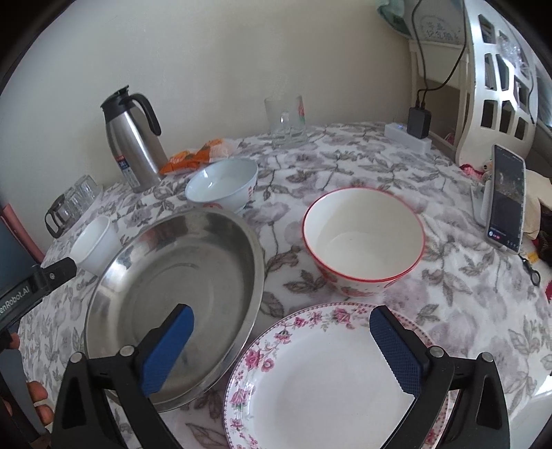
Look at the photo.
Now find how far the spot at pixel column 204, row 210 is from the spot at pixel column 196, row 159. Report lengths in centimetres. Answer in JSON. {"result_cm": 25.8}
Please tell me whether the spot at pixel column 431, row 199 or the spot at pixel column 142, row 116 is farther from the camera. Answer in JSON. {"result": "spot at pixel column 142, row 116"}
Give me the depth of the spot at pixel column 321, row 76. Report lengths in centimetres. Answer in JSON. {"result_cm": 43.4}
